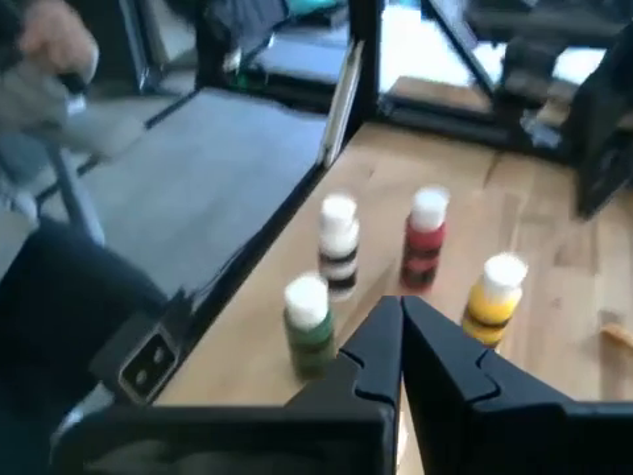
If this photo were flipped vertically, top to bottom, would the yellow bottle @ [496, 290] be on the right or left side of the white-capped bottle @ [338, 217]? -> Right
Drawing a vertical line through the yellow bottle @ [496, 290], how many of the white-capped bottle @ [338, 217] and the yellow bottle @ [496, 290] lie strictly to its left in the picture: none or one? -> One
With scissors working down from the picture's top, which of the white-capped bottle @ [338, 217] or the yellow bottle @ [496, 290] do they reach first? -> The white-capped bottle
